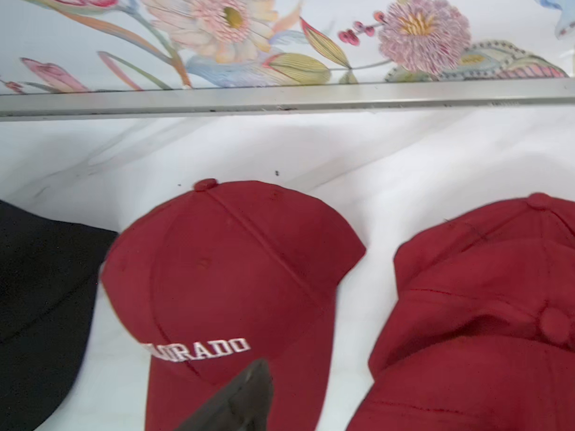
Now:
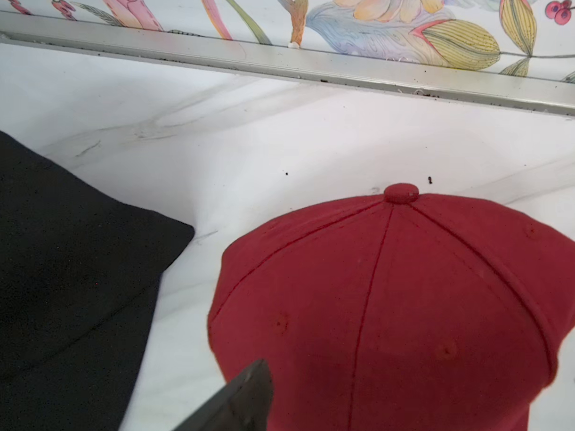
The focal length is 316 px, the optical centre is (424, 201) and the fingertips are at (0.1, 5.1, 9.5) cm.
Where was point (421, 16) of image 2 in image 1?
[261, 54]
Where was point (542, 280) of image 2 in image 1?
[275, 224]
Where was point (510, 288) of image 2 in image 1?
[248, 231]
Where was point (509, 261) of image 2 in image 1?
[252, 215]
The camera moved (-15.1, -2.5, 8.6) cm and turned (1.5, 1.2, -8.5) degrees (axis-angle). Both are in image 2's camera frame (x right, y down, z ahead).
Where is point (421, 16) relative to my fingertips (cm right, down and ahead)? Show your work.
In image 1: (261, 54)
Lens distortion: small
With the camera's turn undone = (261, 54) rotated by (-1.5, -1.2, 8.5) degrees = (278, 40)
Parallax in x = 278 - 421 = -143 px
Pixels from centre = 278 - 424 = -146 px
Depth = (focal length * move right - pixels from centre * move ahead) / parallax = (316 * (-15.1) - (-146) * 8.6) / (-143) = (-4771.6 - (-1255.6)) / (-143) = -3516 / (-143) = 24.6 cm
Right of the camera ~ -0.2 cm
Down from the camera ~ -13.4 cm
From the fingertips = (right, down, depth) - fingertips = (-0.2, -13.4, 24.6) - (0.1, 5.1, 9.5) = (-0.3, -18.5, 15.1) cm
If I closed now, would that point be between the fingertips? no
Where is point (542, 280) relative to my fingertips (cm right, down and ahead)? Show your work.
In image 1: (275, 224)
Lens distortion: small
With the camera's turn undone = (275, 224) rotated by (-1.5, -1.2, 8.5) degrees = (264, 210)
Parallax in x = 264 - 542 = -278 px
Pixels from centre = 264 - 424 = -160 px
Depth = (focal length * move right - pixels from centre * move ahead) / parallax = (316 * (-15.1) - (-160) * 8.6) / (-278) = (-4771.6 - (-1376)) / (-278) = -3395.6 / (-278) = 12.2 cm
Right of the camera ~ 4.6 cm
Down from the camera ~ 2.9 cm
From the fingertips = (right, down, depth) - fingertips = (4.6, 2.9, 12.2) - (0.1, 5.1, 9.5) = (4.5, -2.2, 2.7) cm
If I closed now, would that point be between the fingertips? no
